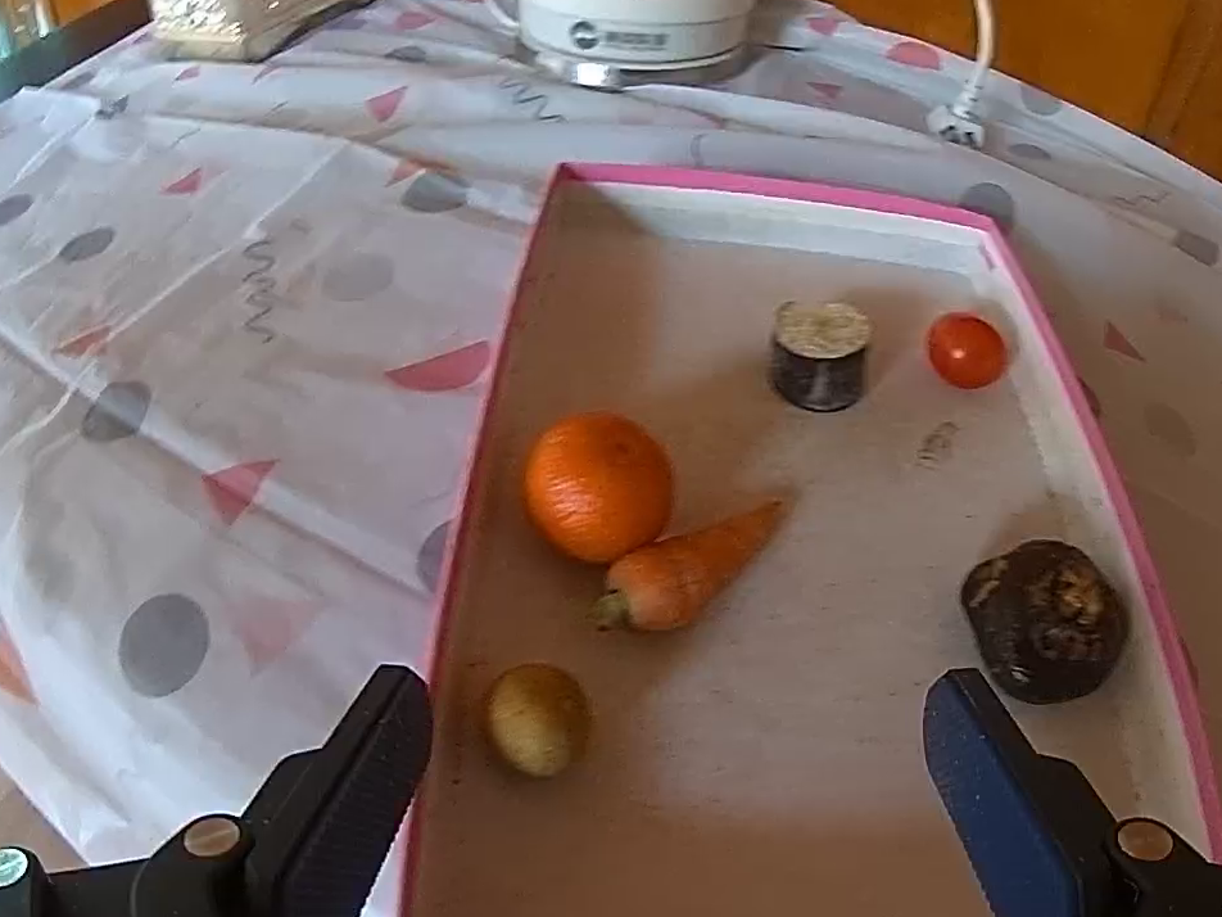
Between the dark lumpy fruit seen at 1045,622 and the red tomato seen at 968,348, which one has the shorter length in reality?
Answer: The red tomato.
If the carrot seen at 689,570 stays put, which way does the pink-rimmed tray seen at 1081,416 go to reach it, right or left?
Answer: Left.
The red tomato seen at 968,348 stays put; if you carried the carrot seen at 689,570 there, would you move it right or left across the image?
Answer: Right.
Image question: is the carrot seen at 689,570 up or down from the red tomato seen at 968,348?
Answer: Down.
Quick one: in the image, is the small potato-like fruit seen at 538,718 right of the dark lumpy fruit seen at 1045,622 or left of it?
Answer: Left.
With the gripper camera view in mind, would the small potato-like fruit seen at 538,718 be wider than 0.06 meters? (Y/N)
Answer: N.
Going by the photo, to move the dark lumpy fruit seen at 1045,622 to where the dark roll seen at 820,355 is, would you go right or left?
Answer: Left.
